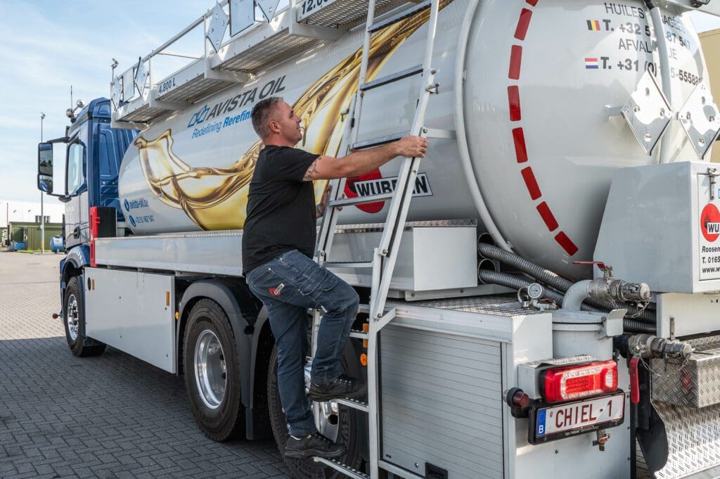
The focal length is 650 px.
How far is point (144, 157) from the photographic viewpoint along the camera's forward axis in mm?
6734

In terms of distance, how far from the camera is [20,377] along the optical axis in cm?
704

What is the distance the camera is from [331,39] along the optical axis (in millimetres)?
4215

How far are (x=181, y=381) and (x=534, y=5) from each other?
212 inches

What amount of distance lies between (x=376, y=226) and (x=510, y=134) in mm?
818

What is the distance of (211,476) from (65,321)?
5.37 meters

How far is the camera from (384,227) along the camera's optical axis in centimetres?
313

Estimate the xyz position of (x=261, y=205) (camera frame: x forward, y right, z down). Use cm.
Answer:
(327, -50, -17)

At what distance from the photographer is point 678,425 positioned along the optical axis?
2.86 meters

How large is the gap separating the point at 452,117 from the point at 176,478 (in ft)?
9.09

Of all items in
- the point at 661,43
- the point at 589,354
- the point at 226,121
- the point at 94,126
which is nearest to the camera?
the point at 589,354

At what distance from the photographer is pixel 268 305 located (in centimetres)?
329

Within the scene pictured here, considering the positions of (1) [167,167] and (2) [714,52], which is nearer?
(2) [714,52]

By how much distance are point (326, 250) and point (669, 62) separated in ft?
6.26

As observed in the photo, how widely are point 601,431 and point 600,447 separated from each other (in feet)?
0.25

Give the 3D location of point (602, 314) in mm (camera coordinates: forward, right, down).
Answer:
(2582, 961, 295)

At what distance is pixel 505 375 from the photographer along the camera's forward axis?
248 centimetres

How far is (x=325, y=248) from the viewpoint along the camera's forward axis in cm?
348

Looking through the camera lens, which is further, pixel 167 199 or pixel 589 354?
pixel 167 199

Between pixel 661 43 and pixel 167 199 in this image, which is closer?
pixel 661 43

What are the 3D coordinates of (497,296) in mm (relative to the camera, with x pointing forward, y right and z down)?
(3307, 697, 289)

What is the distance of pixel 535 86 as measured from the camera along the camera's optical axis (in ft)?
9.70

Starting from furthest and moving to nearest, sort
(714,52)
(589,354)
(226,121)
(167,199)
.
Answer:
(167,199), (226,121), (714,52), (589,354)
